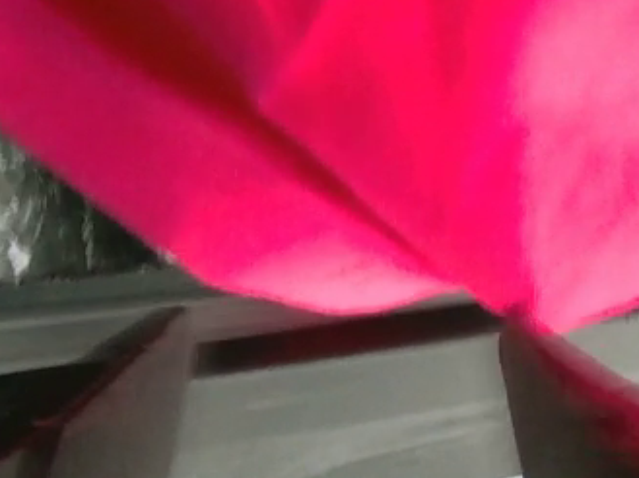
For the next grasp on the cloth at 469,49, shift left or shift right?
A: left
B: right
B

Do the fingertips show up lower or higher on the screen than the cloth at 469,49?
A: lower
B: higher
A

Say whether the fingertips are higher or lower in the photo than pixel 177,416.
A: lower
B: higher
B

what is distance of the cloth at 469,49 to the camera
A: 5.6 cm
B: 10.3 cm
B

